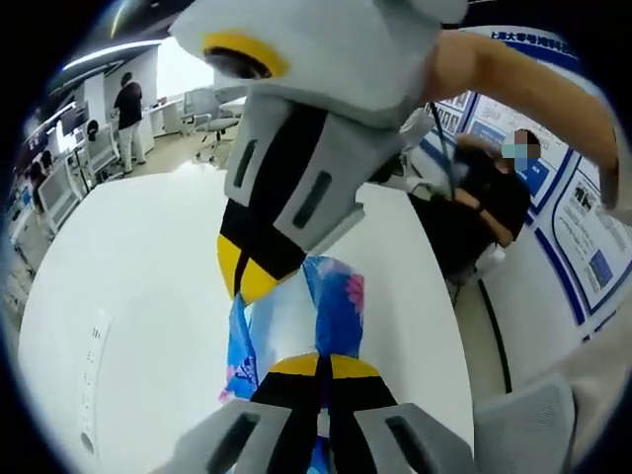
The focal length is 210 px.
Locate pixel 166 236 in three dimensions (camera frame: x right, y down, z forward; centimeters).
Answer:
(-30.3, -4.0, 30.9)

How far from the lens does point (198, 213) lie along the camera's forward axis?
1.182ft

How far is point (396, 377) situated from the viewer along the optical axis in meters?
0.223

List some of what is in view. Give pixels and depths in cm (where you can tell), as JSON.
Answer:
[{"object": "white table", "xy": [138, 257]}, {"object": "seated person", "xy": [494, 188]}, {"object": "soft blue plastic pack", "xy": [336, 306], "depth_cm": 12.9}]

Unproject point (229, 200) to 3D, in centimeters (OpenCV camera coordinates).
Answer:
(-5.2, -3.1, 10.2)

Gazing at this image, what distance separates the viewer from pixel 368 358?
9.36 inches

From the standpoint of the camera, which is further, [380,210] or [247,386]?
[380,210]

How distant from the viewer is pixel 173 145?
2.350m

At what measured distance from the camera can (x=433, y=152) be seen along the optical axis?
6.708 ft

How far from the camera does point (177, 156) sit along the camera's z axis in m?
2.101

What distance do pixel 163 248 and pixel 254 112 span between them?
338mm

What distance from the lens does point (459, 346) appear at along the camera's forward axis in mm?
259

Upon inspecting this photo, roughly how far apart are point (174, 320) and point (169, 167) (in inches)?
108.04

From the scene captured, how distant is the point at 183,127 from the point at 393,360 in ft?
14.566

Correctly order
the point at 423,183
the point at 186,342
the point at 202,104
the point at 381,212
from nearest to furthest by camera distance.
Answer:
the point at 186,342, the point at 381,212, the point at 423,183, the point at 202,104

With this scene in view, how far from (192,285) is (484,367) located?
64.01 inches

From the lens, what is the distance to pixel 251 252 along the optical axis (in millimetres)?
104

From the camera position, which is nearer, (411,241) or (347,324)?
(347,324)
